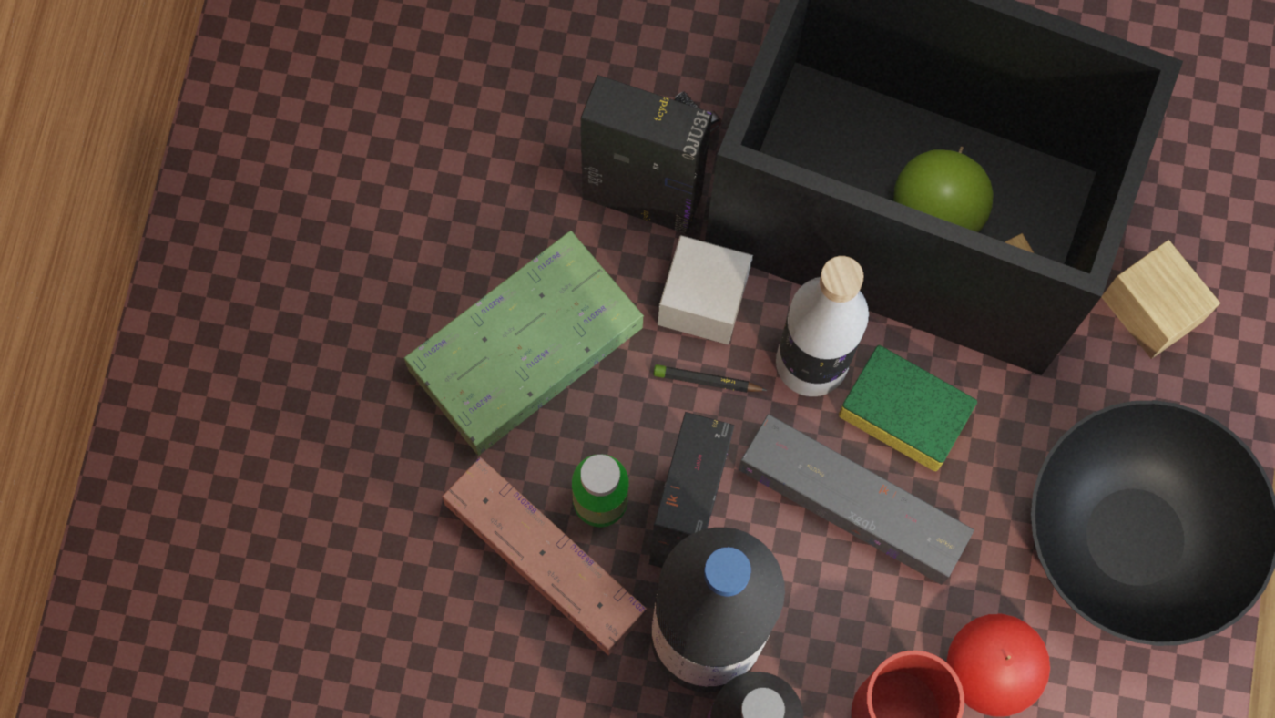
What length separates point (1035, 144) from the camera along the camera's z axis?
1.792 m

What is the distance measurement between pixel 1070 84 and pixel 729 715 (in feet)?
1.859

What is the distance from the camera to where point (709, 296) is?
67.00 inches

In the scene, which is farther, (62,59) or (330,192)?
(330,192)

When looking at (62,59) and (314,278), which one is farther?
(314,278)

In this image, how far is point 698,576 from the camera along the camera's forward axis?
1418 millimetres

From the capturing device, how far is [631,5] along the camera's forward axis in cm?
183.6

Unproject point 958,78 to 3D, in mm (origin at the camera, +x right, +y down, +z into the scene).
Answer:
(263, -230, 1732)

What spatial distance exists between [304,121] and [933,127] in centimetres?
53.7

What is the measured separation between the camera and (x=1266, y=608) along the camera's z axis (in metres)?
2.330

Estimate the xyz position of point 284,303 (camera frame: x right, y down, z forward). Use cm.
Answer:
(-29.4, -4.6, 175.8)

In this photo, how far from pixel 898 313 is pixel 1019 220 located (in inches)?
5.53

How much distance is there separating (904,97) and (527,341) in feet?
1.281

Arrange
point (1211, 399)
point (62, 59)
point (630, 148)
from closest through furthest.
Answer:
point (62, 59) → point (630, 148) → point (1211, 399)

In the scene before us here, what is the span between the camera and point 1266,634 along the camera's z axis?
7.620ft

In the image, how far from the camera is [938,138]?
1.804m

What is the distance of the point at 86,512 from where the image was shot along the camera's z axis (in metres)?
1.708
